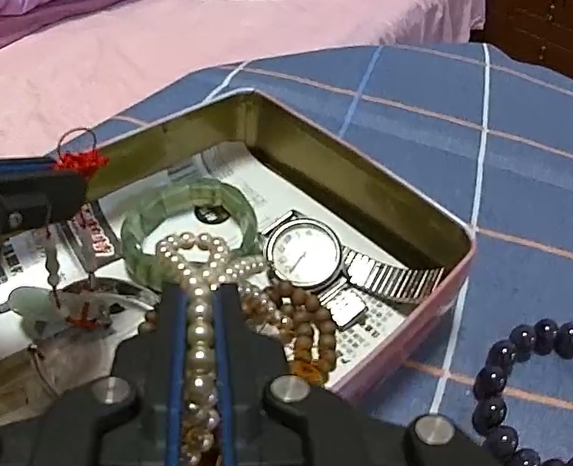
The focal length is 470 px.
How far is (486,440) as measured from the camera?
16.3cm

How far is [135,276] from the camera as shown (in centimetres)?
20.1

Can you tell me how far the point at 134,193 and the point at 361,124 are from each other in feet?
0.50

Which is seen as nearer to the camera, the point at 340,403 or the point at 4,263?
the point at 340,403

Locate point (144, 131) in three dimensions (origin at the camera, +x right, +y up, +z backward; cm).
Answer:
(-6.6, 4.7, -21.1)

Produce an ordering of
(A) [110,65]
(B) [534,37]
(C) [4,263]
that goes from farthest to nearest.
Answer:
(B) [534,37]
(A) [110,65]
(C) [4,263]

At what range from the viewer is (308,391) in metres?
0.08

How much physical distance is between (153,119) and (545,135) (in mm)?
272

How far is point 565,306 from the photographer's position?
211 mm

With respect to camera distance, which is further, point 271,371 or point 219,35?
point 219,35

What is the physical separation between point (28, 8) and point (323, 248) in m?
0.79

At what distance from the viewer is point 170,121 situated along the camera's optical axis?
8.59 inches

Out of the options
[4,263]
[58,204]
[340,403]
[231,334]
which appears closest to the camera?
[340,403]

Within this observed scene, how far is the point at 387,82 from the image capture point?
32.6cm

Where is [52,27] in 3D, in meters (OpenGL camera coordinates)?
(-0.431, 0.385, -0.747)

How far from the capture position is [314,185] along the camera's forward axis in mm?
250

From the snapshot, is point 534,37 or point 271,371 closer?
point 271,371

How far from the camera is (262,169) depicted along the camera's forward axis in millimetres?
262

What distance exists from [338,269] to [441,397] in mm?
73

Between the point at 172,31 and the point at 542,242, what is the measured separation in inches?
26.85

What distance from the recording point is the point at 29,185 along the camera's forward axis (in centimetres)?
12.8

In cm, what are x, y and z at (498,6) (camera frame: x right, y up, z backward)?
(76.3, 72.9, -137.0)

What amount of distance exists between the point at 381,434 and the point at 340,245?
13.8 cm
